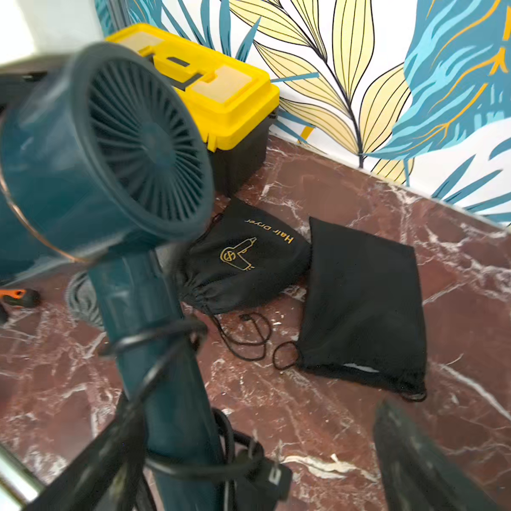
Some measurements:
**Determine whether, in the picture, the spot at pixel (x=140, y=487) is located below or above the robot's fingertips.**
Below

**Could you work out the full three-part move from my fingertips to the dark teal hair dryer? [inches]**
2.1 inches to the left, then 2.6 inches up, then 0.9 inches forward

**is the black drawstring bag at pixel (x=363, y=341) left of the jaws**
No

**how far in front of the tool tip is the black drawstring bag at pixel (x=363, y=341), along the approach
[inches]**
10.5 inches

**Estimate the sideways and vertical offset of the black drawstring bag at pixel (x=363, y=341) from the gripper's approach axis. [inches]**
6.1 inches to the right, then 8.5 inches down

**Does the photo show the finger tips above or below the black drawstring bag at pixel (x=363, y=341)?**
Below

